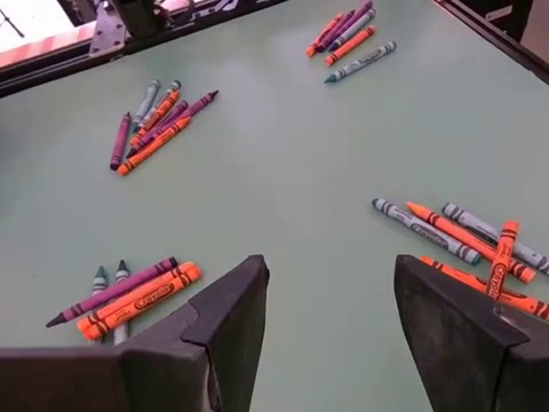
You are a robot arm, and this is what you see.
> In this picture, how far from the camera is pixel column 180, row 317 (inches)?
~2.7 inches.
> Of the two, pixel column 516, row 244 and pixel column 5, row 337, which is closest to the camera?
Pixel column 516, row 244.
> How far away does pixel column 370, row 252 sit from the point where this was shot (inches)?
~10.2 inches.
> Am I right that pixel column 495, row 266 is closer to the camera than pixel column 507, row 86, or not? (Y/N)
Y.
> Please give distance of pixel column 516, row 244 from pixel column 370, row 252. In inches, please.
~3.7 inches.
> does pixel column 515, row 49 sit further than 20 inches away from the lens
(Y/N)
N.
